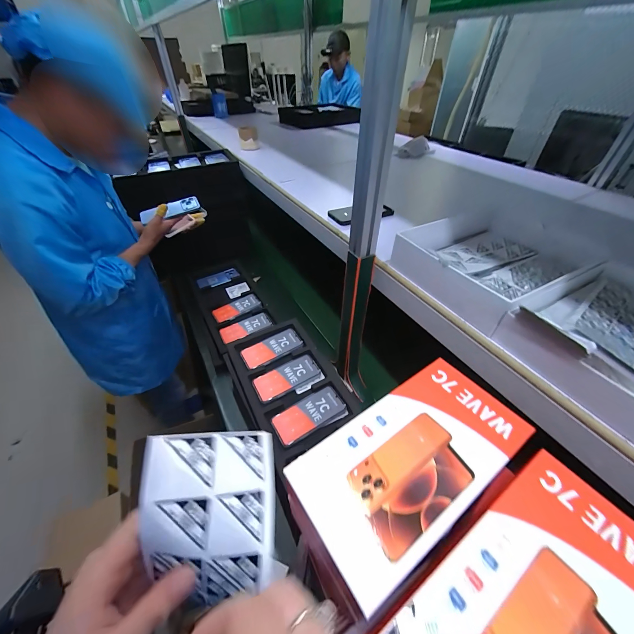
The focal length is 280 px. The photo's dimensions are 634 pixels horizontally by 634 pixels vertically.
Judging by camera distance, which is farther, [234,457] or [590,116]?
[590,116]

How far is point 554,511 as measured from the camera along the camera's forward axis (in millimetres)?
187

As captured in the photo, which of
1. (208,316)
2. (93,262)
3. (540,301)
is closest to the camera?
(540,301)

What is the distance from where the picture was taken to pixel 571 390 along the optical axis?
34.9cm

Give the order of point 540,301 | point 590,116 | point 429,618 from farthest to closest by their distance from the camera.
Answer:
point 590,116
point 540,301
point 429,618

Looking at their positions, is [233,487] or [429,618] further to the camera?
[233,487]

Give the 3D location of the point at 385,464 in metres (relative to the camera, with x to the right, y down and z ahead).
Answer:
(0.050, 0.108, 0.206)

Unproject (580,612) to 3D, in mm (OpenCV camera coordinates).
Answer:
(143, 160, 152)

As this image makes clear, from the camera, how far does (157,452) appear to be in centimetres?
18.4

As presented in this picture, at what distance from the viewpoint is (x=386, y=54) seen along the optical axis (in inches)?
13.93

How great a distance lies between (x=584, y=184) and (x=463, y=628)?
1.327m

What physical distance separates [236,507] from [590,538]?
229 mm

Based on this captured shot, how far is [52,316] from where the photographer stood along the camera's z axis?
73.2cm

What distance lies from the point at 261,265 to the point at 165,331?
0.616 m

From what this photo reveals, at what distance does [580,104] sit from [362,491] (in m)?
2.238

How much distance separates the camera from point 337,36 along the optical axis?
195.8cm

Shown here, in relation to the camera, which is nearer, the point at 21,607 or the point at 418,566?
the point at 418,566

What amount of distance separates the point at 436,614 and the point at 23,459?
2684 millimetres

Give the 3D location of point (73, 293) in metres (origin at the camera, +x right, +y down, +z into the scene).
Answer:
(-0.564, -0.055, 0.649)

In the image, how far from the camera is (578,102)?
147.2cm

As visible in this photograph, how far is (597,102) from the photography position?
1468 mm

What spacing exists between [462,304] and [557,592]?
1.153 feet

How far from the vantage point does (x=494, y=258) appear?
56.9 cm
